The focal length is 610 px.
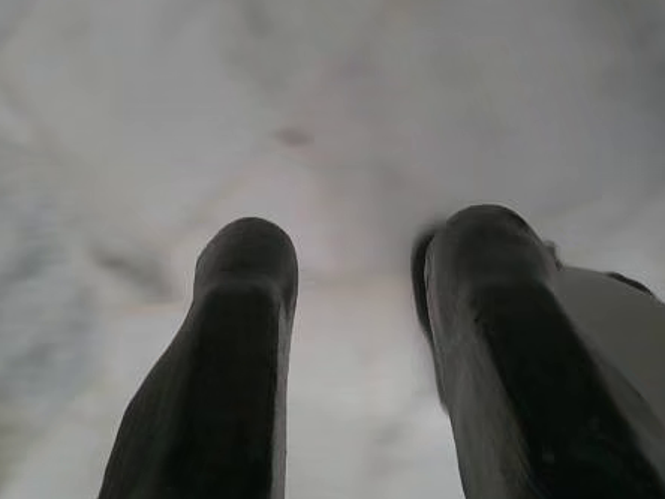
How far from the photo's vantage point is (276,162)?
627 mm

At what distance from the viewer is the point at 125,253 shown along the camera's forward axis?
0.673 m

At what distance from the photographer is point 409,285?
627 mm

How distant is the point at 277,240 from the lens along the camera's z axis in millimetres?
100

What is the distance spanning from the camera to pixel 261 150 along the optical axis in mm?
628

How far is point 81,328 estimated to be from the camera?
71.1 cm

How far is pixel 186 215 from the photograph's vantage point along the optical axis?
65.1 centimetres

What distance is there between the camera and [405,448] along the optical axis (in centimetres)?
65.8

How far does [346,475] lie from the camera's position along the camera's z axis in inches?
26.66
